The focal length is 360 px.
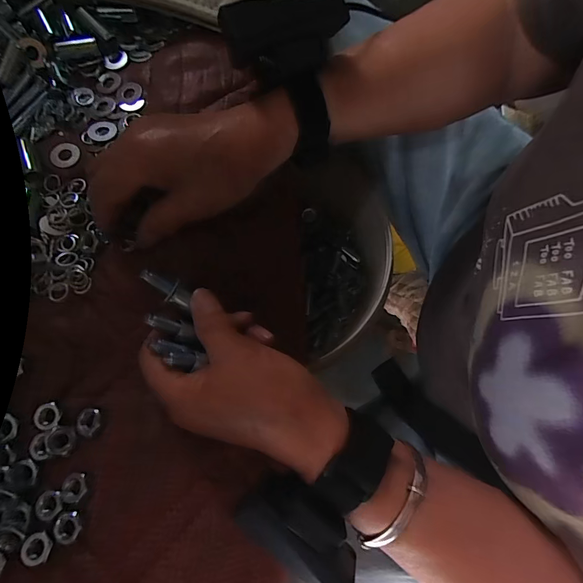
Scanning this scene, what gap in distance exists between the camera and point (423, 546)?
18.4 centimetres

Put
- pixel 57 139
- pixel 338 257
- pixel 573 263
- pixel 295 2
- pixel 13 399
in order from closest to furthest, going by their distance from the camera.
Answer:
pixel 573 263 → pixel 295 2 → pixel 13 399 → pixel 57 139 → pixel 338 257

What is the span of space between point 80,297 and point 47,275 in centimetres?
3.4

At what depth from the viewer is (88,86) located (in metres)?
0.305

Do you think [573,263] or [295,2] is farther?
[295,2]

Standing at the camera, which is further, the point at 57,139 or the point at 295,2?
the point at 57,139

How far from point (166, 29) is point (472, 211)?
322 millimetres

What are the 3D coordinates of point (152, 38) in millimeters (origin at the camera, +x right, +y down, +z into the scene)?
(-122, -221, 317)

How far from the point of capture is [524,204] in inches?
8.11

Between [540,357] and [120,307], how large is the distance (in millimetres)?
249

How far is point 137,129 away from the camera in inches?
8.59

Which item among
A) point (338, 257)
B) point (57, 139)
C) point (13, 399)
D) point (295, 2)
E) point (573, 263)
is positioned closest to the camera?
point (573, 263)

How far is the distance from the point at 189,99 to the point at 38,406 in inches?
9.71

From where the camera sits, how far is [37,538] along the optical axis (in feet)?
0.671

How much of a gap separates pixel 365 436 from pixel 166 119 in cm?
22.3

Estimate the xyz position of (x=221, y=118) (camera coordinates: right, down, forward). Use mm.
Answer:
(-42, -104, 218)

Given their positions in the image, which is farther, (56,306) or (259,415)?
(56,306)

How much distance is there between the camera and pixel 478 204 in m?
0.355

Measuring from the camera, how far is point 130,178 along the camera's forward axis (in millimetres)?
213

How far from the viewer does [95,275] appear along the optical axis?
25.3cm

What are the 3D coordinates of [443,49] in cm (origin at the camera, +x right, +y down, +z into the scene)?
(9.8, -15.6, 23.4)

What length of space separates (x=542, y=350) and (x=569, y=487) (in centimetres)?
5.9

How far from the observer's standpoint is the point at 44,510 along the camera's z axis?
0.209 metres
